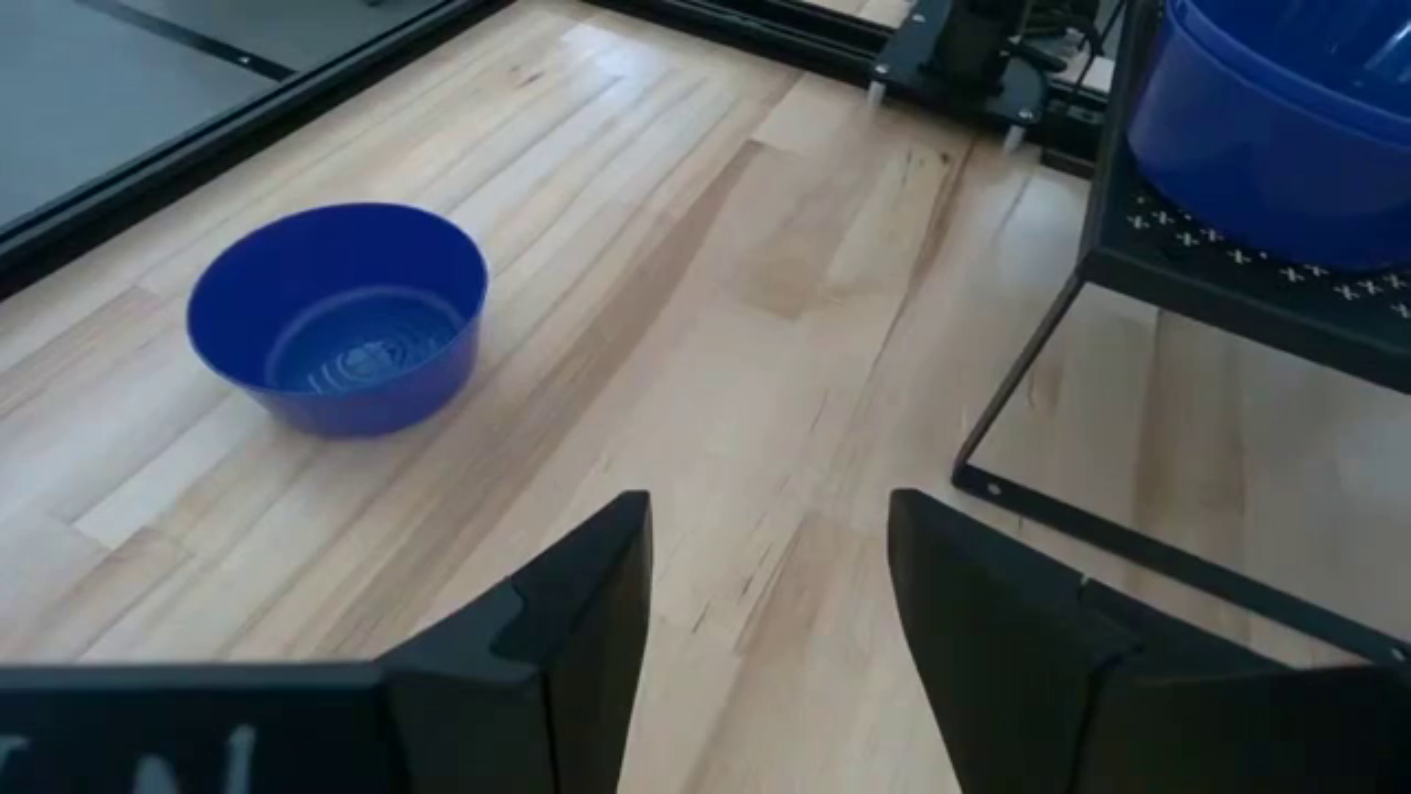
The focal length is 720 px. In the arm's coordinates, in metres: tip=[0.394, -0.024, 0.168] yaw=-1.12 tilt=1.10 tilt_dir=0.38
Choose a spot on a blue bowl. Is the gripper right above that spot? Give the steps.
Blue bowl: at (336, 307)
Where the gripper would land: below the picture
Gap right in the picture ≈ -0.179 m
Gap up in the picture ≈ 0.216 m
Picture right, in the arm's axes = (cos(yaw), sin(yaw)) = (cos(-1.12), sin(-1.12)) = (0.436, -0.900)
Picture up, in the arm's axes = (-sin(yaw), cos(yaw)) = (0.900, 0.436)
Move = gap right × picture right + gap up × picture up = -0.179 × (0.436, -0.900) + 0.216 × (0.900, 0.436) = (0.116, 0.255) m
Goal = tip + move = (0.394, -0.024) + (0.116, 0.255) = (0.510, 0.231) m
Length of the move = √(0.116² + 0.255²) = 0.280 m
Lined up (within 0.02 m)? 0.280 ≥ 0.02, so no
